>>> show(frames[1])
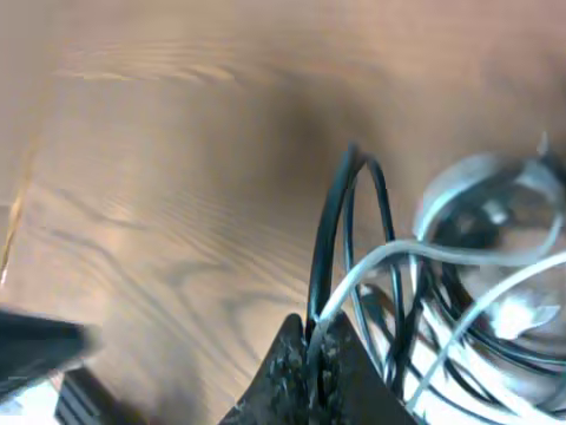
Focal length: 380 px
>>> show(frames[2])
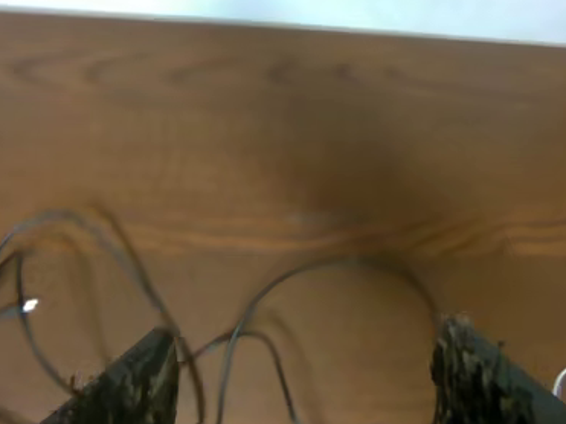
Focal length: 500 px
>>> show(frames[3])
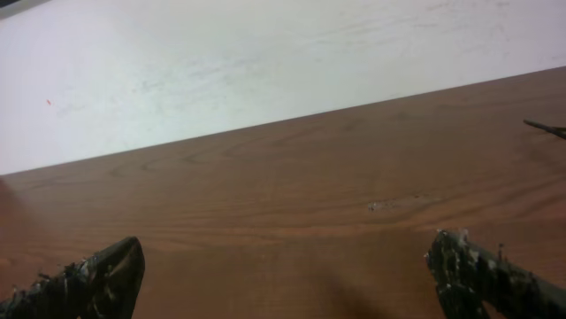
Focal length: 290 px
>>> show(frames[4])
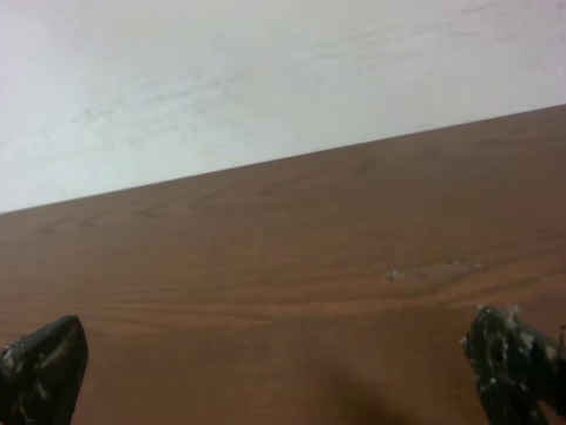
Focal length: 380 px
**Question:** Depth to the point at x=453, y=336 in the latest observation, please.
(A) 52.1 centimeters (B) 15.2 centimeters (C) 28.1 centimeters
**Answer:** (C) 28.1 centimeters

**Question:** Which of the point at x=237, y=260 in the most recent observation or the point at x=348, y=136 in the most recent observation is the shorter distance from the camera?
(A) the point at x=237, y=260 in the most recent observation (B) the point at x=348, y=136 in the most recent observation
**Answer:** (A) the point at x=237, y=260 in the most recent observation

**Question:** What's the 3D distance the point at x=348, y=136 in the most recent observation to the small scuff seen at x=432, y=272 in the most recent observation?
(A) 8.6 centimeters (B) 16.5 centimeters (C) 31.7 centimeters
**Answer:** (C) 31.7 centimeters

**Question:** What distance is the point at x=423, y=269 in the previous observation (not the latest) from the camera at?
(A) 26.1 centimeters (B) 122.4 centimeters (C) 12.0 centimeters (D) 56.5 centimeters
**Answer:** (A) 26.1 centimeters

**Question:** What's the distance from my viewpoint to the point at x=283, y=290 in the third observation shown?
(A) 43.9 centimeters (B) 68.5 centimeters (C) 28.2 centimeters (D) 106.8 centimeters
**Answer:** (C) 28.2 centimeters

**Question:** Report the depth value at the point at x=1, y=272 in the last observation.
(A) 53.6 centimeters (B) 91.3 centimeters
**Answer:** (A) 53.6 centimeters

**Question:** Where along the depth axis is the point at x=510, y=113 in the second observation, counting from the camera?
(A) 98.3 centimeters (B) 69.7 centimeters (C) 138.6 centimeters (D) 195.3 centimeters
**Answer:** (B) 69.7 centimeters

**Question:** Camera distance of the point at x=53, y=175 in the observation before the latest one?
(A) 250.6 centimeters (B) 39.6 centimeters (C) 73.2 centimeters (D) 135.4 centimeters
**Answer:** (C) 73.2 centimeters

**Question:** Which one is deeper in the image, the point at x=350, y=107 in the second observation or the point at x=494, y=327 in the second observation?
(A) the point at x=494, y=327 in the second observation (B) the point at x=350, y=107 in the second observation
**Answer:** (B) the point at x=350, y=107 in the second observation

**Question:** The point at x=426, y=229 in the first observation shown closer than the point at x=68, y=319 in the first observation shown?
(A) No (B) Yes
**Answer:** (B) Yes

